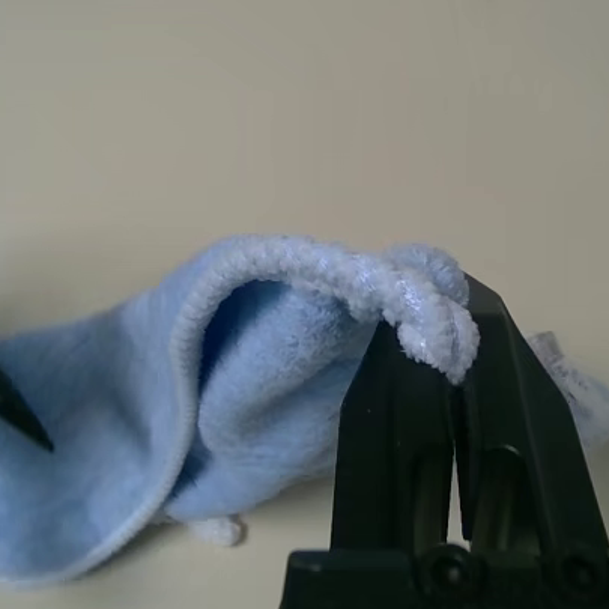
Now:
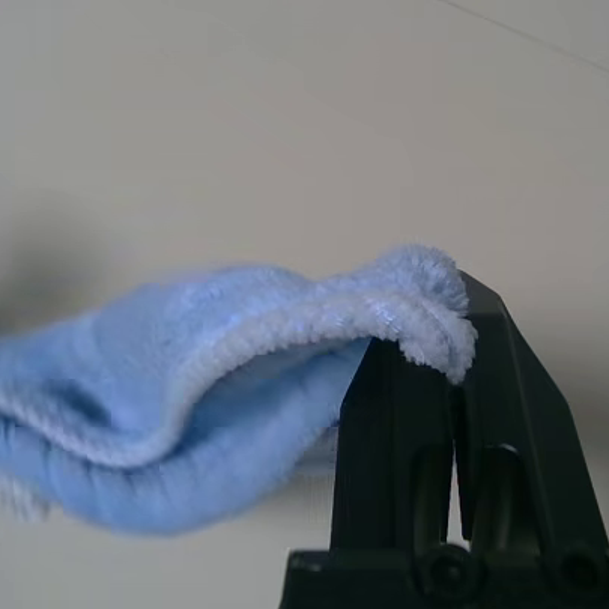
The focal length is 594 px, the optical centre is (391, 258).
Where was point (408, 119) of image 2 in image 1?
out of view
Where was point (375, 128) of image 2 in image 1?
[583, 262]
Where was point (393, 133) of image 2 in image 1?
[600, 272]
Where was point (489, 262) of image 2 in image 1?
out of view
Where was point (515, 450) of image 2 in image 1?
on the gripper
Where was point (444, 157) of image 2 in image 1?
out of view
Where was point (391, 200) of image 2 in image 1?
[587, 343]
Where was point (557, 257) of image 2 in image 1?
out of view
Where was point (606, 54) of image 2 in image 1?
out of view
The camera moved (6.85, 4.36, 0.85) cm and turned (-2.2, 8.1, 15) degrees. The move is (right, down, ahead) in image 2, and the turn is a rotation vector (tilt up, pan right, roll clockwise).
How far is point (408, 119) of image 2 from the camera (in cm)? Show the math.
Match in image 1: out of view, so can't triangulate
Depth by eye ≈ 35.8 cm
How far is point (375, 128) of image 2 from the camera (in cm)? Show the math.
Match in image 1: (583, 262)
Lens distortion: small
Corrected for the turn = (583, 262) rotated by (2.2, -8.1, -15) degrees = (487, 202)
Disparity in x = 487 - 375 = 112 px
Pixels from centre = 487 - 391 = 96 px
Depth = (focal length × move right - pixels from centre × move ahead) / disparity = (594 × 6.85 - 96 × 0.85) / 112 = (4068.9 - 81.6) / 112 = 3987.3 / 112 = 35.6 cm
